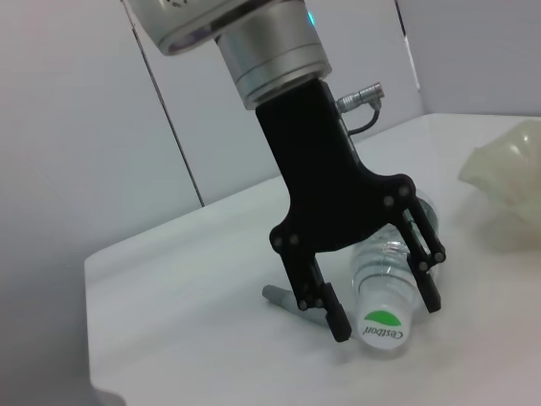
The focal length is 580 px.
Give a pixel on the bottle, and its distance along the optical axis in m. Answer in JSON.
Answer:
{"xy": [386, 281], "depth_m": 0.367}

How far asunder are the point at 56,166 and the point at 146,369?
0.443 m

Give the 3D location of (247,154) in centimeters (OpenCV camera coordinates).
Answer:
(-3.5, -7.5, 89.1)

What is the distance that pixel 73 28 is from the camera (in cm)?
78.4

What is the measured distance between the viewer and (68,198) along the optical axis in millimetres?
820

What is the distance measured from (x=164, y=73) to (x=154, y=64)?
1.8 cm

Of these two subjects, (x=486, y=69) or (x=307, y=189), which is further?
(x=486, y=69)

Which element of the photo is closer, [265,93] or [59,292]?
[265,93]

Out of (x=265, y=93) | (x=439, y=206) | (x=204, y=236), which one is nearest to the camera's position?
(x=265, y=93)

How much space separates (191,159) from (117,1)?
242 mm

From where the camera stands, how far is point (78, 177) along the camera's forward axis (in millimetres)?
820

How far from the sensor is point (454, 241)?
0.490 metres

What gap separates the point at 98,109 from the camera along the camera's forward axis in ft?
2.666

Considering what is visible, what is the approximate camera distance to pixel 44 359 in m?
0.851

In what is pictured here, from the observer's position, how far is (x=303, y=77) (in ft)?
1.040

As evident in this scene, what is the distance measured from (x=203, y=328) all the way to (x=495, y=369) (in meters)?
0.245

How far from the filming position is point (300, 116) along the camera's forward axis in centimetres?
32.1

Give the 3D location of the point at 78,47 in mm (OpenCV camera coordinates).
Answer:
(-261, -212, 791)
